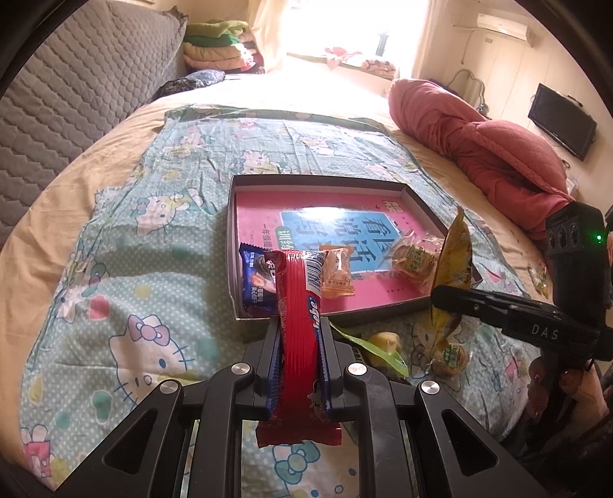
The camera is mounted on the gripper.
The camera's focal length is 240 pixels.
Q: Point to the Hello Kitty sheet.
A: [127, 276]
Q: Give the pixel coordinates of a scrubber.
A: no scrubber visible
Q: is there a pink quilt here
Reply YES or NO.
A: YES
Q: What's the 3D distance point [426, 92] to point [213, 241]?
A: 34.0 inches
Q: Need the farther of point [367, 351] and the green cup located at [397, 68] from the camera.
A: no green cup in this image
